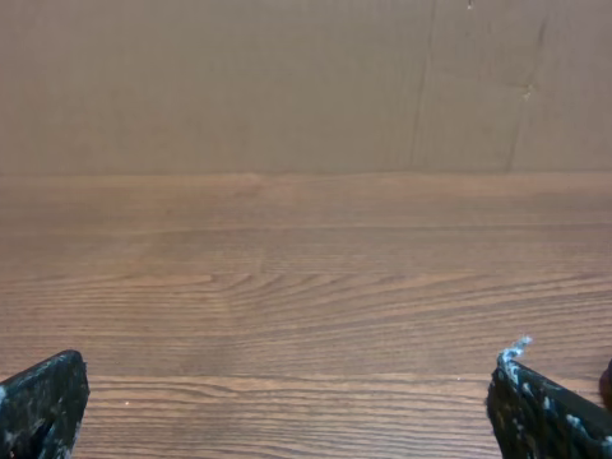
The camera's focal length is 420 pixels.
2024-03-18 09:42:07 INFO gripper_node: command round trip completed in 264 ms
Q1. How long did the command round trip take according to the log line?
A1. The command round trip took 264 ms.

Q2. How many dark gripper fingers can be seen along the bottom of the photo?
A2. Two dark gripper fingers can be seen.

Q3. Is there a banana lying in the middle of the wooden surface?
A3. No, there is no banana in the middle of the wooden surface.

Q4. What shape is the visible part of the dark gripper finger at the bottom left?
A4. It is roughly a wedge that slants up to a blunt, rounded tip.

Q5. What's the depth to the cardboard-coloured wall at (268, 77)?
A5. about 0.559 m

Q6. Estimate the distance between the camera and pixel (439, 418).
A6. about 0.270 m

